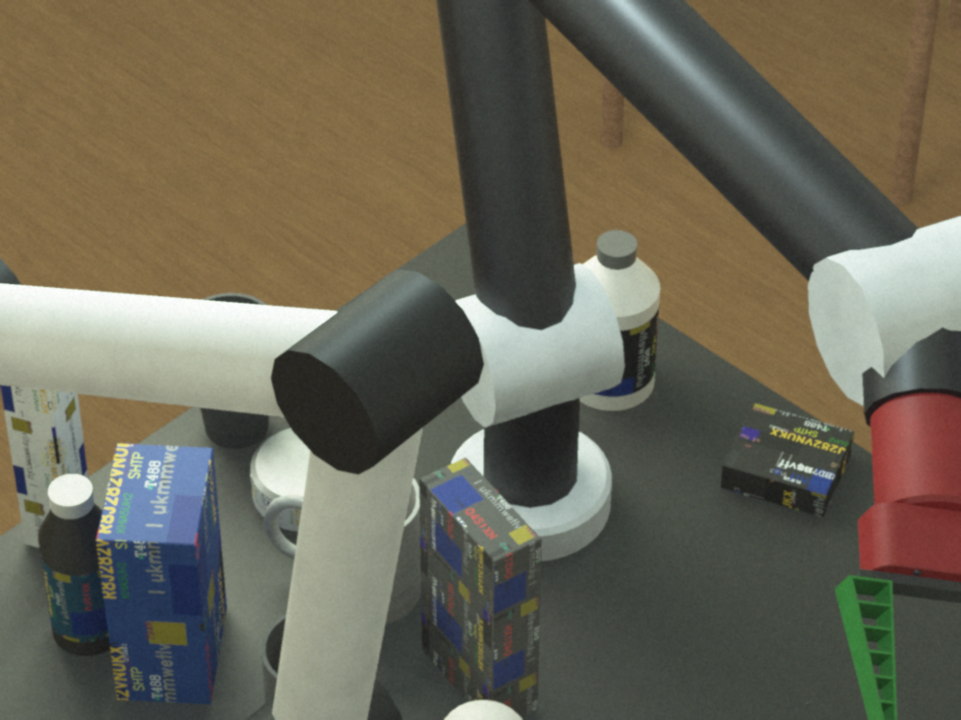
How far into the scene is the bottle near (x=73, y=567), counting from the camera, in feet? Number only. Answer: 6.6
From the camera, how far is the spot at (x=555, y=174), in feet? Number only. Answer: 6.5
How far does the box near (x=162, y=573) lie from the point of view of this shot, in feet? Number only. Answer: 6.4
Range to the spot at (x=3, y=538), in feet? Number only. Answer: 7.1
